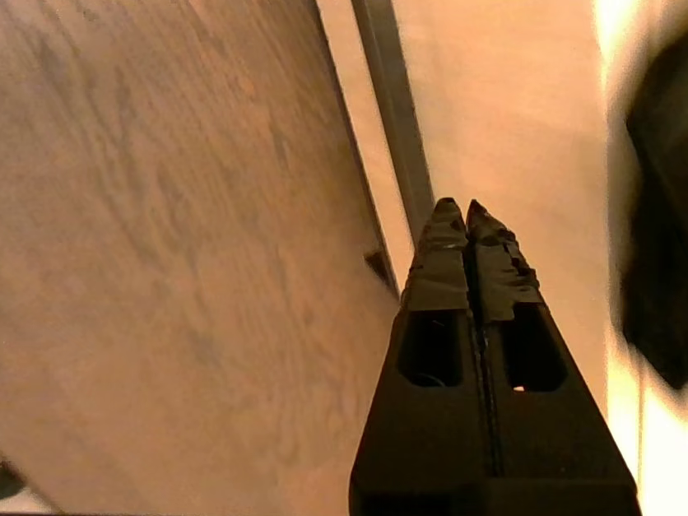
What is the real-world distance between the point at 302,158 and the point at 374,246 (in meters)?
0.138

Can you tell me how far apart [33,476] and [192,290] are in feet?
0.874

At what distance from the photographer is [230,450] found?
0.687 metres

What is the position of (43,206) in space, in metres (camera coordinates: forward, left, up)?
(0.511, 0.268, 0.047)

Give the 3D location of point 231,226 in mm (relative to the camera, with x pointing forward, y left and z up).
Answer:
(572, 116, 33)

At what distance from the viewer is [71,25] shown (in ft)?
1.509

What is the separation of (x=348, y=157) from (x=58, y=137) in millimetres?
265

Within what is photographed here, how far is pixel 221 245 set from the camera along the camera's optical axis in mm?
577

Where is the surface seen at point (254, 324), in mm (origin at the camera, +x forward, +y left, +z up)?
(627, 101, -76)

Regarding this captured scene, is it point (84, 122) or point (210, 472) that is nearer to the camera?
point (84, 122)

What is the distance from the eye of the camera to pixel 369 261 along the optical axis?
638 millimetres

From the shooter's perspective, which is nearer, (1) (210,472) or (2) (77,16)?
(2) (77,16)

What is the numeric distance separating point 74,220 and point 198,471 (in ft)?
1.134

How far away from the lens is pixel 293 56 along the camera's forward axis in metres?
0.518

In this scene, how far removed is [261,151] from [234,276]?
0.140 m

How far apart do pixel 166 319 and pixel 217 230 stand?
0.366 feet

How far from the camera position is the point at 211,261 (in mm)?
581

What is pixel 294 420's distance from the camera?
0.699 meters

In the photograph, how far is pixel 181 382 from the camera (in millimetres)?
626

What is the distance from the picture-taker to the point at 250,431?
0.685 meters

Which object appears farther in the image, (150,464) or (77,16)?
(150,464)
